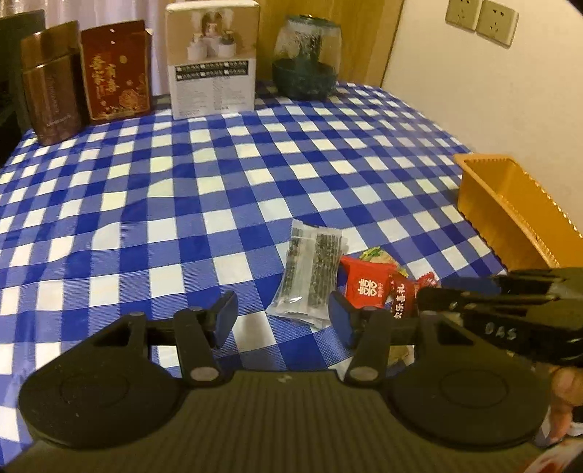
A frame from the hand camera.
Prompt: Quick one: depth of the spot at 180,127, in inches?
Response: It's 14.2 inches away.

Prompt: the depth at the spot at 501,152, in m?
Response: About 0.388 metres from the camera.

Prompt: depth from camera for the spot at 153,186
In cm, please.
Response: About 26.9 centimetres from the camera.

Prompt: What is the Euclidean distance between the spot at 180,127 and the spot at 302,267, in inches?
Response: Straight line: 11.5 inches.

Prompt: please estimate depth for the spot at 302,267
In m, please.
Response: Estimated at 0.198 metres.

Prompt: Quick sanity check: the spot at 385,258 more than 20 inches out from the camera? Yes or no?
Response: No

